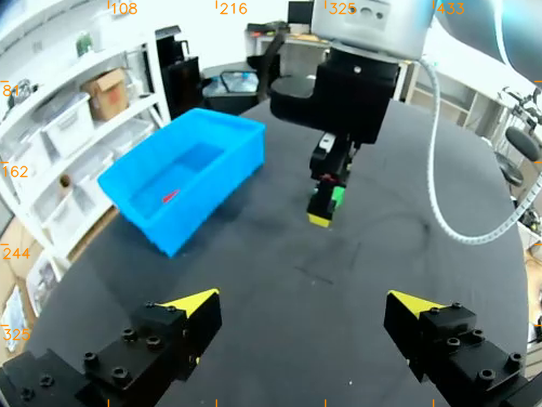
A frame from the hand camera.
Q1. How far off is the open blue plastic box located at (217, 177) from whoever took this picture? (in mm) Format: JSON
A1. {"estimate_mm": 292}

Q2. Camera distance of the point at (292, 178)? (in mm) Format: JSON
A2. {"estimate_mm": 354}

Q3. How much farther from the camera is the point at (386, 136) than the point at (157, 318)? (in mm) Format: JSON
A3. {"estimate_mm": 383}

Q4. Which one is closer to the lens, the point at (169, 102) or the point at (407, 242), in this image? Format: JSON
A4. {"estimate": "point at (407, 242)"}

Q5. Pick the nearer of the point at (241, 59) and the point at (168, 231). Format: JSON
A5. {"estimate": "point at (168, 231)"}

